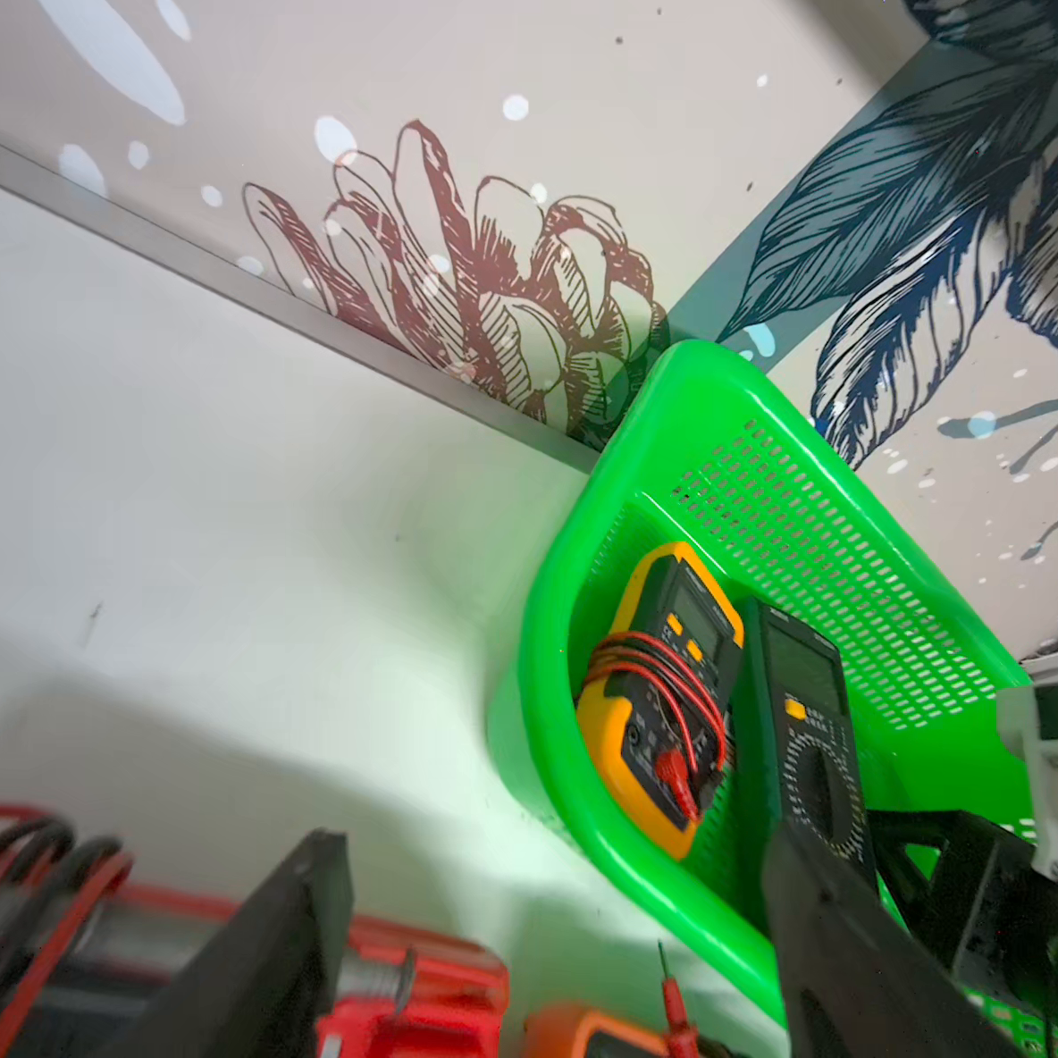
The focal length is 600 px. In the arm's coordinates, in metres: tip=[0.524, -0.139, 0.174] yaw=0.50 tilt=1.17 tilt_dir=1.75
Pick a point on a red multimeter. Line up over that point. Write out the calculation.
Red multimeter: pixel (440, 998)
Where the gripper would land: (287, 900)
Gap right in the image ≈ 0.034 m
Gap up in the image ≈ -0.024 m
Image right, in the arm's axes = (cos(yaw), sin(yaw)) = (cos(0.50), sin(0.50)) = (0.878, 0.479)
Image up, in the arm's axes = (-sin(yaw), cos(yaw)) = (-0.479, 0.878)
Move = gap right × image right + gap up × image up = 0.034 × (0.878, 0.479) + (-0.024) × (-0.479, 0.878) = (0.041, -0.005) m
New position = tip + move = (0.524, -0.139) + (0.041, -0.005) = (0.565, -0.144) m
Distance to move = √(0.041² + (-0.005)²) = 0.041 m
Lined up before the move (within 0.02 m)? 0.041 ≥ 0.02, so no
